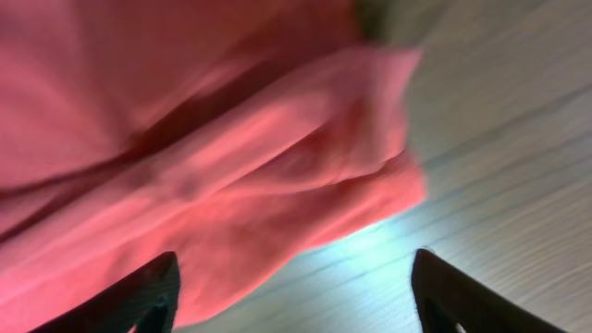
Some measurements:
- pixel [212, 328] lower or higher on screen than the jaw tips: lower
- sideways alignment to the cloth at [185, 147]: left: 1.6 in
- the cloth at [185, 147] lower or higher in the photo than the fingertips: higher
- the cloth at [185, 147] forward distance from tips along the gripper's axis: 1.4 in
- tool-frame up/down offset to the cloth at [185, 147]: up: 1.2 in
